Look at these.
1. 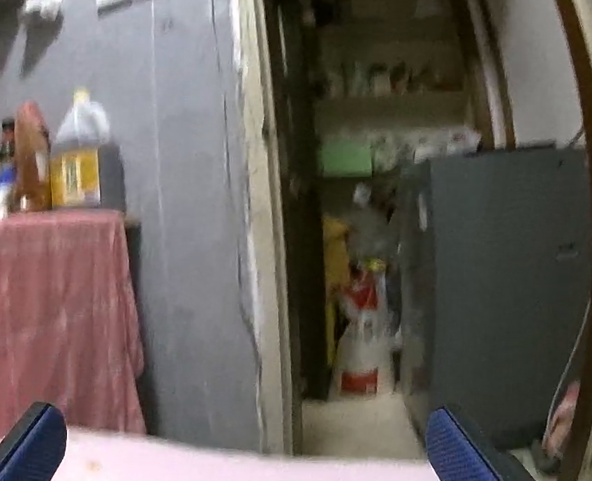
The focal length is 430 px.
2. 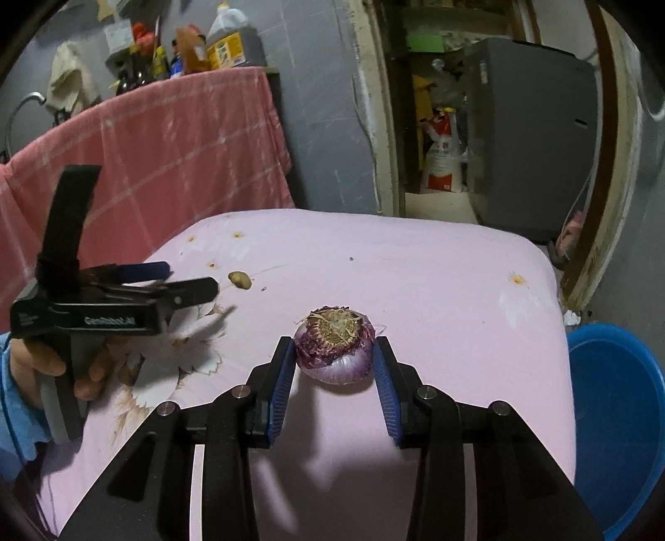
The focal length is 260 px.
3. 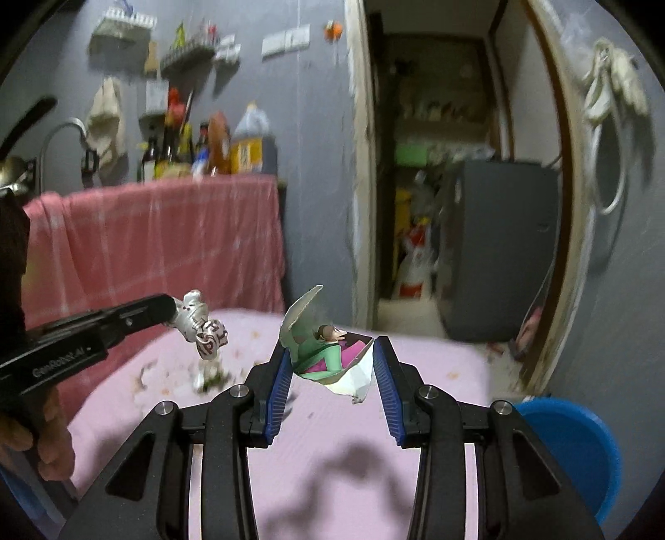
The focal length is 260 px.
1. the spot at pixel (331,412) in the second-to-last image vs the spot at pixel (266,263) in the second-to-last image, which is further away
The spot at pixel (266,263) in the second-to-last image.
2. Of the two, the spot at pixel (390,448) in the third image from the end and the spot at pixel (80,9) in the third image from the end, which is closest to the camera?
The spot at pixel (80,9) in the third image from the end.
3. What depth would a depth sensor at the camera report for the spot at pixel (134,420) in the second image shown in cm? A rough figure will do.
11 cm.
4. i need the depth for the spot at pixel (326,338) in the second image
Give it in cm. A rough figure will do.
11 cm.
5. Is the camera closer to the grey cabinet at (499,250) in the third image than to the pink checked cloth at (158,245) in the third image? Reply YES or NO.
NO.
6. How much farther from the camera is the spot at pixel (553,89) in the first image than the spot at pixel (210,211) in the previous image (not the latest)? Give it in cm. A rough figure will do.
77 cm.
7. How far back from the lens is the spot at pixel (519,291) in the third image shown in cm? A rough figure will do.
93 cm.
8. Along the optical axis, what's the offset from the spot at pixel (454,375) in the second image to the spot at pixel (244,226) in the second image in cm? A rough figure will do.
17 cm.
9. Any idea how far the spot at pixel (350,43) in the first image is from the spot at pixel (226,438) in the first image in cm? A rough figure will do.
184 cm.
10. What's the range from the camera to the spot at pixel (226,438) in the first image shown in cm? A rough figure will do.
76 cm.
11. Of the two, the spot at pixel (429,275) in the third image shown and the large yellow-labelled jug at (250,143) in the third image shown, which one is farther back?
The spot at pixel (429,275) in the third image shown.
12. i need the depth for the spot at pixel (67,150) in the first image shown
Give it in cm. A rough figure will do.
70 cm.
